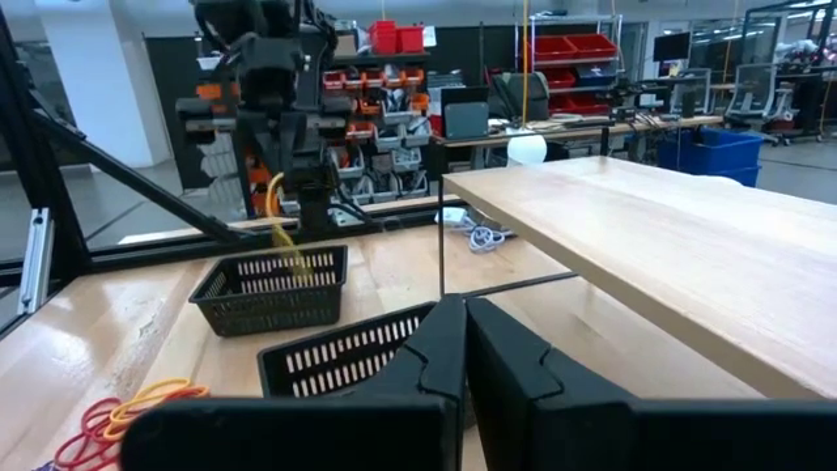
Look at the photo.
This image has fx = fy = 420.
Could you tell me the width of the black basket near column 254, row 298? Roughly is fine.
15 cm.
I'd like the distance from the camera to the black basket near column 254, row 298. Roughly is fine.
42 cm.
